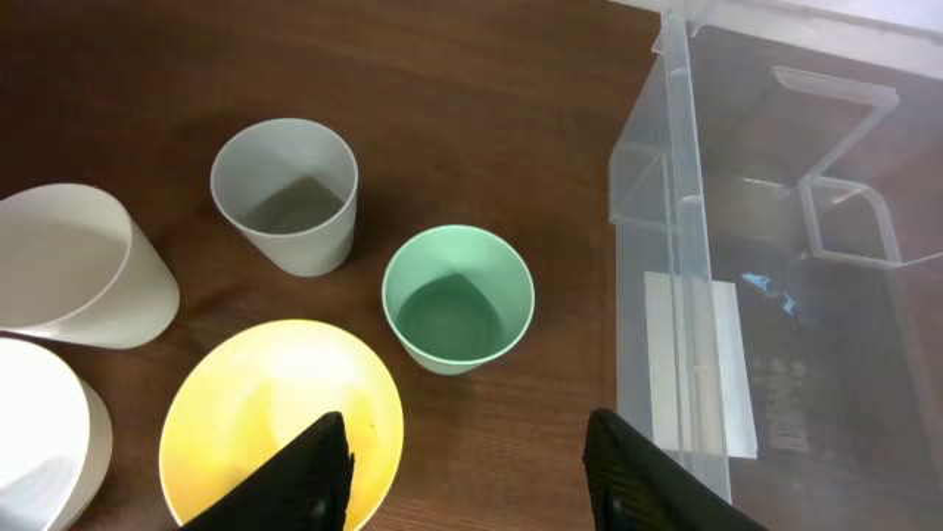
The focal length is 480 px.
the fingertips are the origin. camera axes are x right, y down, z forward. where is the mint cup, in millimeters? -> (-9, -26, 219)
